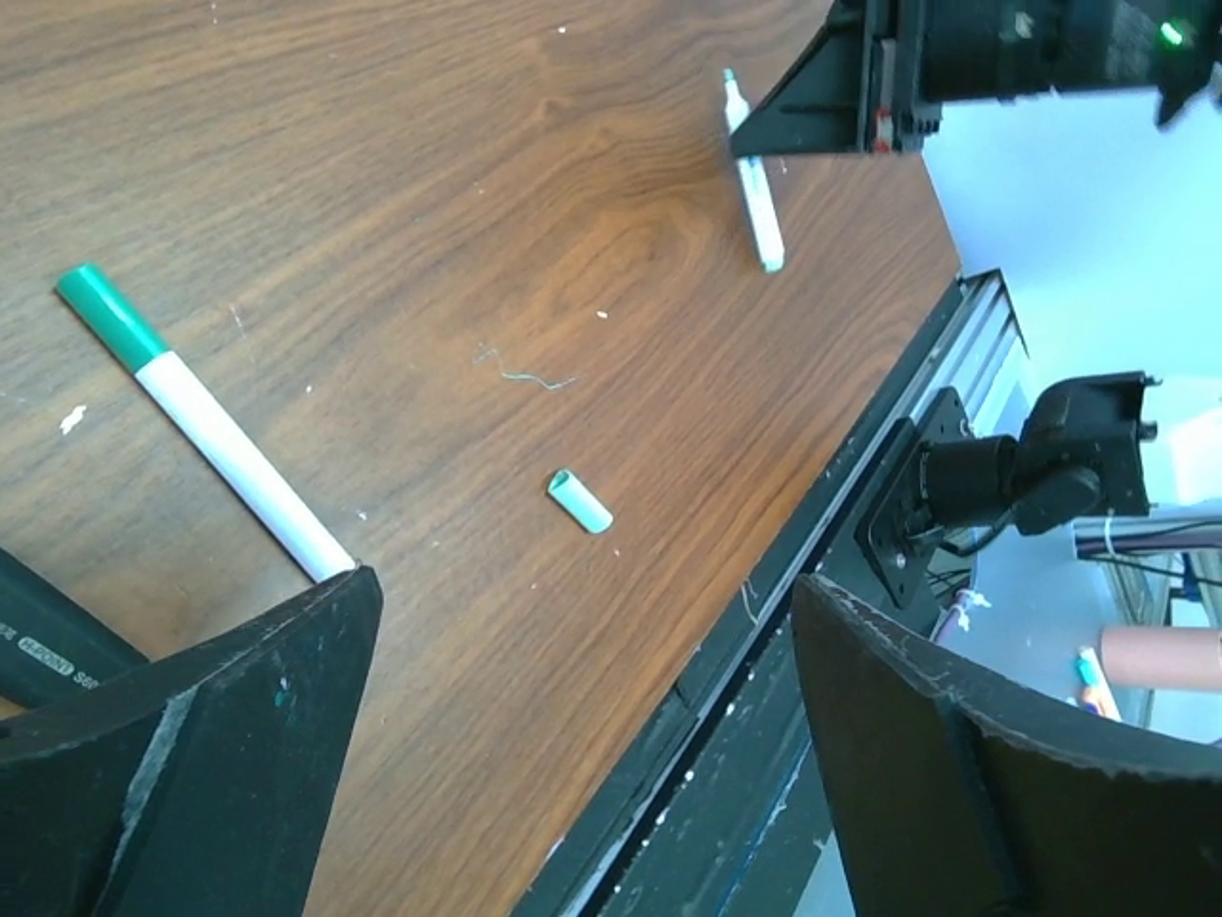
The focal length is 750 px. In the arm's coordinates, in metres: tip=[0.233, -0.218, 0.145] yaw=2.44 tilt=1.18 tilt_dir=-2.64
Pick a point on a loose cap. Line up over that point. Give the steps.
Loose cap: at (579, 501)
Spot straight below the gripper: (324, 596)
Gap right in the picture ~ 0.103 m
Gap up in the picture ~ 0.042 m
Picture right, in the arm's axes = (cos(yaw), sin(yaw)) = (cos(2.44), sin(2.44)) = (-0.764, 0.645)
Picture up, in the arm's axes = (-sin(yaw), cos(yaw)) = (-0.645, -0.764)
Move = gap right * picture right + gap up * picture up = 0.103 * (-0.764, 0.645) + 0.042 * (-0.645, -0.764) = (-0.106, 0.034) m
New position = tip + move = (0.233, -0.218) + (-0.106, 0.034) = (0.127, -0.184) m
Length of the move = sqrt((-0.106)**2 + 0.034**2) = 0.111 m
Already lined up (within 0.02 m)? 0.111 >= 0.02, so no
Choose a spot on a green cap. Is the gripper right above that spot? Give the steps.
Green cap: at (105, 314)
Spot straight below the gripper: (324, 596)
Gap right in the picture ~ -0.072 m
Gap up in the picture ~ 0.076 m
Picture right, in the arm's axes = (cos(yaw), sin(yaw)) = (cos(2.44), sin(2.44)) = (-0.764, 0.645)
Picture up, in the arm's axes = (-sin(yaw), cos(yaw)) = (-0.645, -0.764)
Move = gap right * picture right + gap up * picture up = -0.072 * (-0.764, 0.645) + 0.076 * (-0.645, -0.764) = (0.006, -0.105) m
New position = tip + move = (0.233, -0.218) + (0.006, -0.105) = (0.239, -0.323) m
Length of the move = sqrt(0.006**2 + (-0.105)**2) = 0.105 m
Lined up (within 0.02 m)? 0.105 >= 0.02, so no
